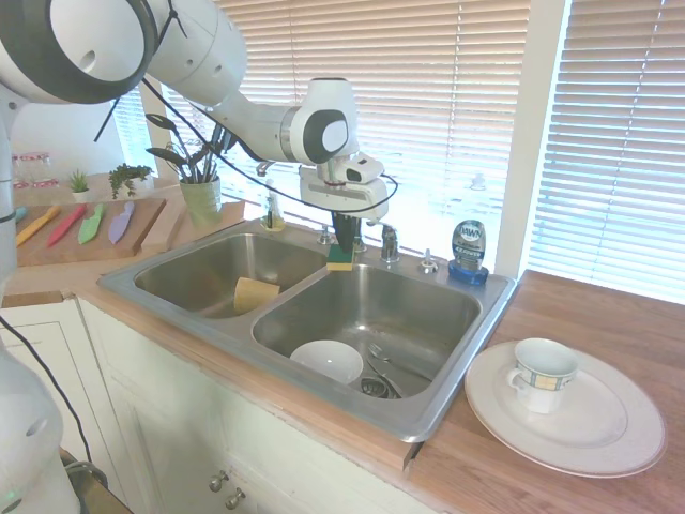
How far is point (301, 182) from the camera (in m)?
0.863
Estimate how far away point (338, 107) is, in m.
0.704
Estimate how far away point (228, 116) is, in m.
0.646
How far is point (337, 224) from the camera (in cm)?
86.4
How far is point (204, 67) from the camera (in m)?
0.464
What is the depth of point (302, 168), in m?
0.864
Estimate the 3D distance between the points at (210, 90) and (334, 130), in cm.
23.4
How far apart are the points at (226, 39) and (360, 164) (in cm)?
34.6
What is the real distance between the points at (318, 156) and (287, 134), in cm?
5.9
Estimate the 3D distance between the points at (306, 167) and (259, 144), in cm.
16.8
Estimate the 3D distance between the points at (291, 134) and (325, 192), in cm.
19.4
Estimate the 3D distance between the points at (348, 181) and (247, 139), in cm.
18.8
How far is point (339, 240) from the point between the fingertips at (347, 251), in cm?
3.3
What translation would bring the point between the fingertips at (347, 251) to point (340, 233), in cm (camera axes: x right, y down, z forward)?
-1.4, -3.5, -2.9
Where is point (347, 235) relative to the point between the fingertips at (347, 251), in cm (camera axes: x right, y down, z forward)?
0.0, -3.2, -3.9
